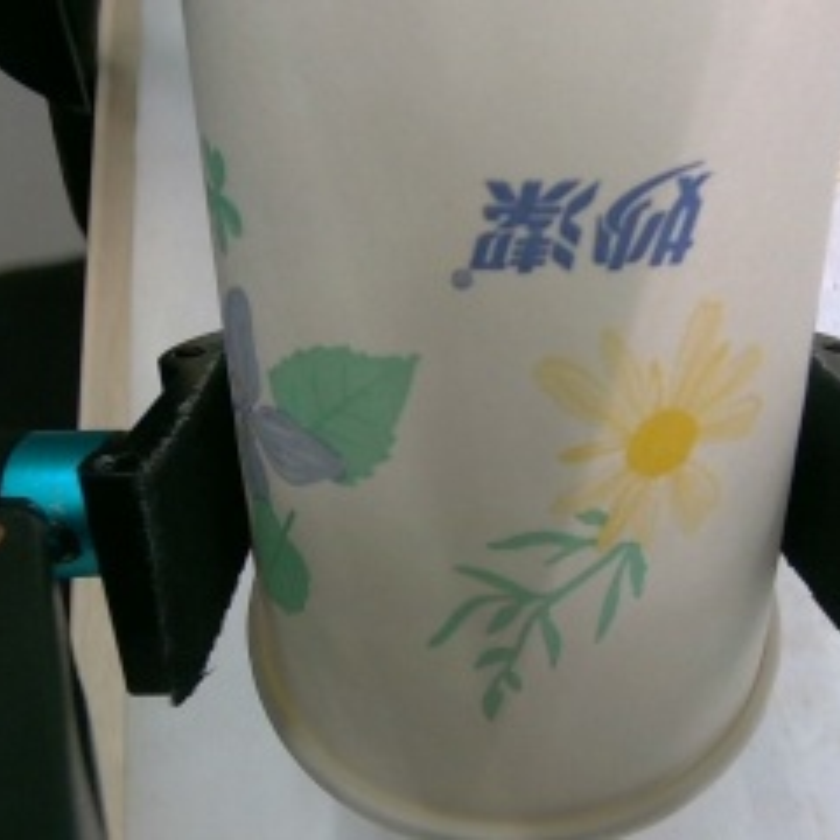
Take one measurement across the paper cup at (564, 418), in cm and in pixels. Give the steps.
True span ≈ 6.1 cm
Opposite edges: (239, 418), (796, 418)
Span in pixels = 796 - 239 = 557 px
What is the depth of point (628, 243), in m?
0.064
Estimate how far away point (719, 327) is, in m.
0.070
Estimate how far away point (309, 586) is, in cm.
8.4
